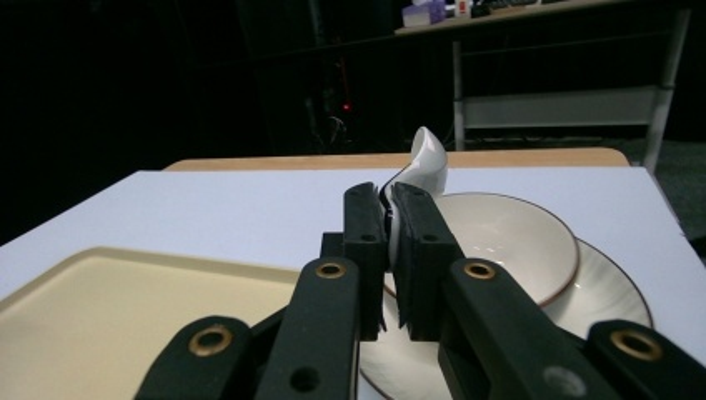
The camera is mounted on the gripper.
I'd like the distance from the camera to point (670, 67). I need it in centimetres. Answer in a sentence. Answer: The range from the camera to point (670, 67) is 126.7 cm.
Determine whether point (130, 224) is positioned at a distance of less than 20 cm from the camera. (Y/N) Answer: N
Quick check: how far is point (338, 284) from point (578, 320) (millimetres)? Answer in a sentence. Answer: As the crow flies, point (338, 284) to point (578, 320) is 223 mm.
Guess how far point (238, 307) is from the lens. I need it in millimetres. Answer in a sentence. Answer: The distance between the lens and point (238, 307) is 307 mm.
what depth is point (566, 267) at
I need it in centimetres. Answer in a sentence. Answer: The z-distance from the camera to point (566, 267) is 18.8 cm.
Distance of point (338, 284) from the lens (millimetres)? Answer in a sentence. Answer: Point (338, 284) has a depth from the camera of 69 mm.
